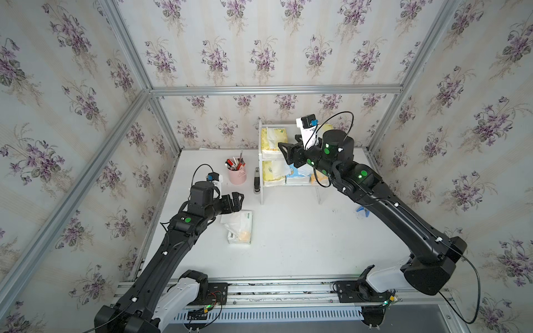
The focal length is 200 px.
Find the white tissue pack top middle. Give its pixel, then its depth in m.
(238, 224), 0.871 m
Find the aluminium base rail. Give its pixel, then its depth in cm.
(257, 300), 73.4 cm
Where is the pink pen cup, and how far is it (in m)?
(236, 177), 1.009 m
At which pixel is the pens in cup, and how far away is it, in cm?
(234, 164), 102.2 cm
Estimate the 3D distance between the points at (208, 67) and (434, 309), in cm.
129.6
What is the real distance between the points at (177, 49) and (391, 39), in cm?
88.2
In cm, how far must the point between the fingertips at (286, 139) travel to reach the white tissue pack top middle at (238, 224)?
44.0
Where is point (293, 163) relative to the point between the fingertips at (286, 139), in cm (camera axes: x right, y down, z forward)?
1.4, 7.7, -6.7
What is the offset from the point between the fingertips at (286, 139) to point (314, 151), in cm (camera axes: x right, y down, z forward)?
6.5, 4.4, -9.8
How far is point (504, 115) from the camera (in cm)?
58.8
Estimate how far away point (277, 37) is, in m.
0.829
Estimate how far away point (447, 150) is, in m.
0.775
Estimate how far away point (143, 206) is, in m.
0.942
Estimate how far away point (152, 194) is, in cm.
100.7
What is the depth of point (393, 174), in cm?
107.8
